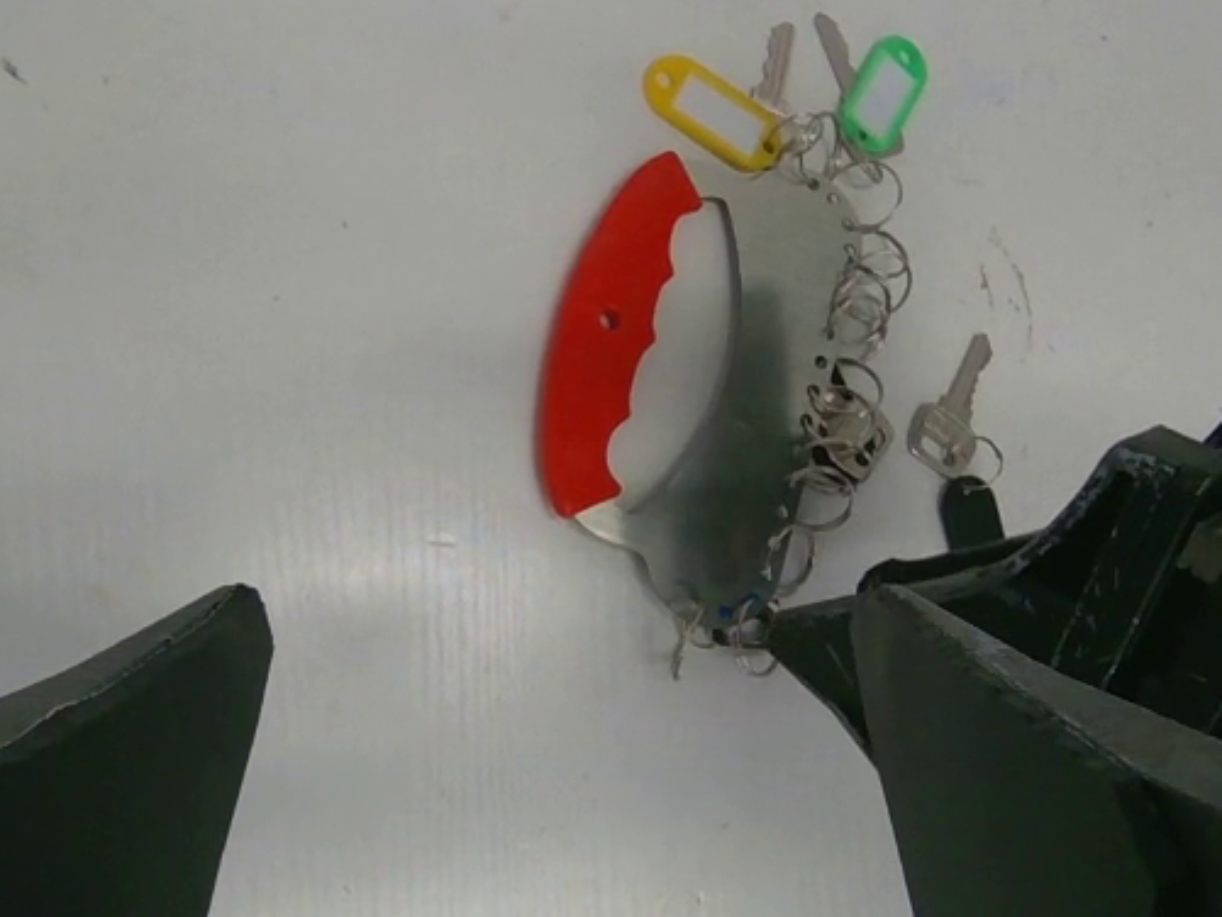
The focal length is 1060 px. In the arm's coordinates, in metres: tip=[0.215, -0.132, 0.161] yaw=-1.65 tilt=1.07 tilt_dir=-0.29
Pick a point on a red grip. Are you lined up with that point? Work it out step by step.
Red grip: at (603, 335)
Where the gripper would land if lowered vertically: (379, 624)
Error right in the picture ≈ 0.062 m
Error up in the picture ≈ 0.084 m
Picture right, in the arm's axes = (cos(yaw), sin(yaw)) = (cos(-1.65), sin(-1.65)) = (-0.079, -0.997)
Picture up, in the arm's axes = (-sin(yaw), cos(yaw)) = (0.997, -0.079)
Move = error right · picture right + error up · picture up = 0.062 · (-0.079, -0.997) + 0.084 · (0.997, -0.079) = (0.079, -0.068) m
Target = tip + move = (0.215, -0.132) + (0.079, -0.068) = (0.294, -0.200) m
Length of the move = √(0.079² + (-0.068)²) = 0.104 m
Lined up (within 0.02 m)? 0.104 ≥ 0.02, so no
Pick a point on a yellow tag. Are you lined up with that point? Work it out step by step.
Yellow tag: at (718, 115)
Where the gripper would land if lowered vertically: (379, 624)
Error right in the picture ≈ 0.101 m
Error up in the picture ≈ 0.159 m
Picture right, in the arm's axes = (cos(yaw), sin(yaw)) = (cos(-1.65), sin(-1.65)) = (-0.079, -0.997)
Picture up, in the arm's axes = (-sin(yaw), cos(yaw)) = (0.997, -0.079)
Move = error right · picture right + error up · picture up = 0.101 · (-0.079, -0.997) + 0.159 · (0.997, -0.079) = (0.151, -0.113) m
Target = tip + move = (0.215, -0.132) + (0.151, -0.113) = (0.366, -0.245) m
Length of the move = √(0.151² + (-0.113)²) = 0.189 m
Lined up (within 0.02 m)? 0.189 ≥ 0.02, so no
